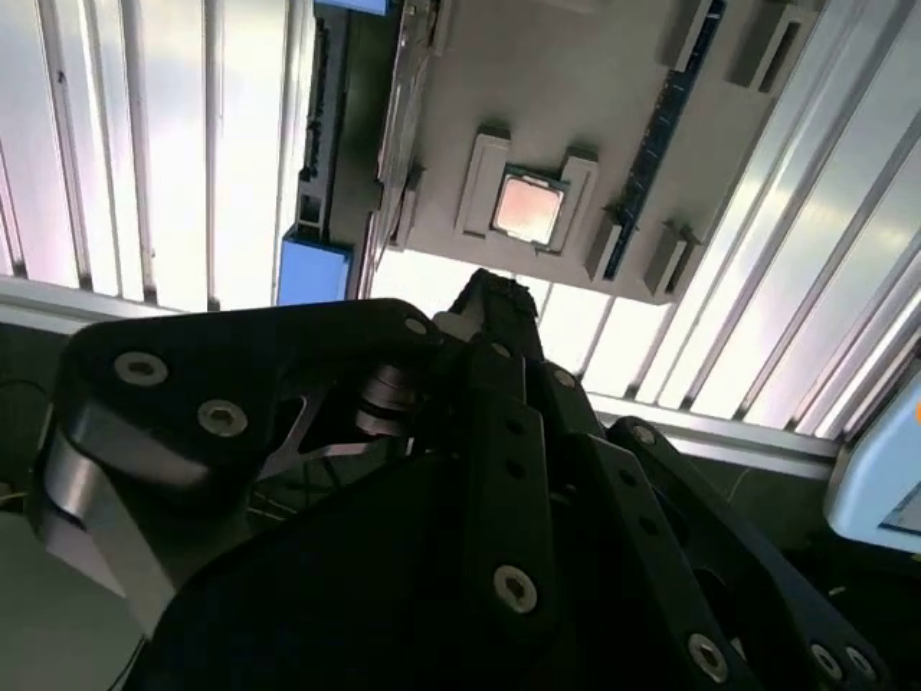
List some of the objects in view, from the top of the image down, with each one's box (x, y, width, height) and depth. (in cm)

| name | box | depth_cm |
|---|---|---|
| blue plastic part | [604, 0, 121, 281] | 26.5 |
| square CPU chip | [492, 170, 74, 75] | 30.5 |
| blue plastic part | [278, 238, 75, 67] | 17.1 |
| blue plastic part | [825, 371, 96, 182] | 38.5 |

